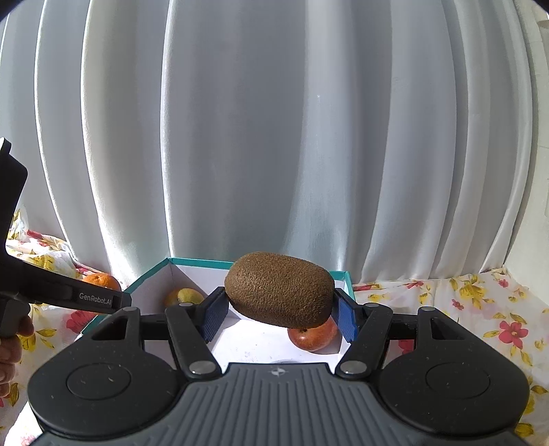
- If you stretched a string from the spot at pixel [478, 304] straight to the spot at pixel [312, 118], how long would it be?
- 443 millimeters
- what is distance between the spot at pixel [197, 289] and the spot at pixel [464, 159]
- 502 millimeters
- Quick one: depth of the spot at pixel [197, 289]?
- 398 millimeters
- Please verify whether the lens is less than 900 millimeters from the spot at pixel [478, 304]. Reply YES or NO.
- YES
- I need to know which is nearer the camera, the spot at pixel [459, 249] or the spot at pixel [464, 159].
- The spot at pixel [464, 159]
